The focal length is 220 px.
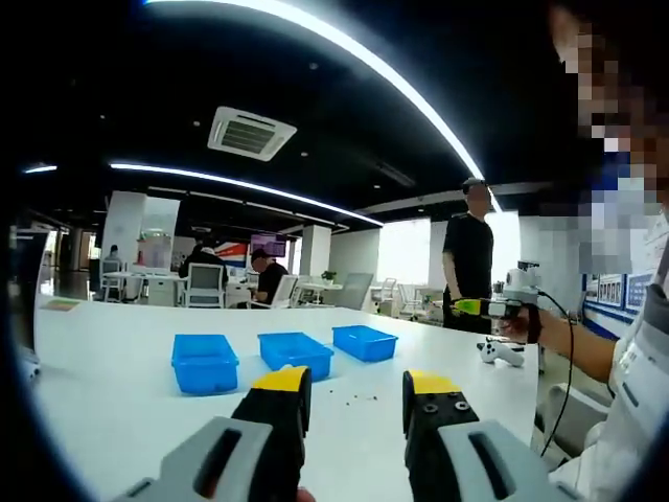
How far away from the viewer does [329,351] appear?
0.443m

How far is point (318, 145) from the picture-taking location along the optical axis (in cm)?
257.5

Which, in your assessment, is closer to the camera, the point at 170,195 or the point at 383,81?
the point at 383,81

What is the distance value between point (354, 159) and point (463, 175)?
176.0 cm

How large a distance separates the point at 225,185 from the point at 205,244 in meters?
1.912

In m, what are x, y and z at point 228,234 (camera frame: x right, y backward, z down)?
(-2.992, -4.794, -0.817)

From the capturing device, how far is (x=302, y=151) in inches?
105.30

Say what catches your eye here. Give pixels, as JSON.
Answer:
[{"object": "white table", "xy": [105, 387]}]

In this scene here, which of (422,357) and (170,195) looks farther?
(170,195)

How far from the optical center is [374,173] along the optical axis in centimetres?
327.1

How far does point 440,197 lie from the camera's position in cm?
369.2

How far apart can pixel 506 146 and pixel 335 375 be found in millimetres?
3204

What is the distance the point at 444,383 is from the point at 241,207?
5369 millimetres

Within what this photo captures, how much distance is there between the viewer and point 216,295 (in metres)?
2.266

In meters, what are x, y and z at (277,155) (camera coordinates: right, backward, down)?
(-1.039, -2.739, -1.608)

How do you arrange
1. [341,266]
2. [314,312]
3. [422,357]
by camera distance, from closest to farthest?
[422,357]
[314,312]
[341,266]

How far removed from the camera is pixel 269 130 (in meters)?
1.926

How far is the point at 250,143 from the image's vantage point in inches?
84.00
